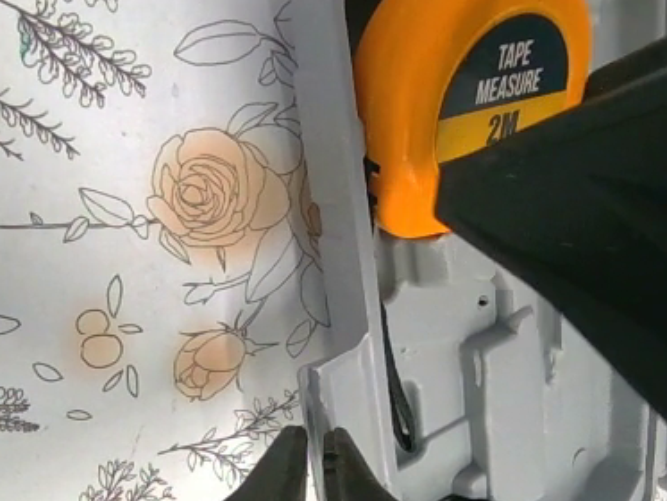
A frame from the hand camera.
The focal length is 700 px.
The tape measure at [472, 52] sits 0.09 m from the gripper's fingertips.
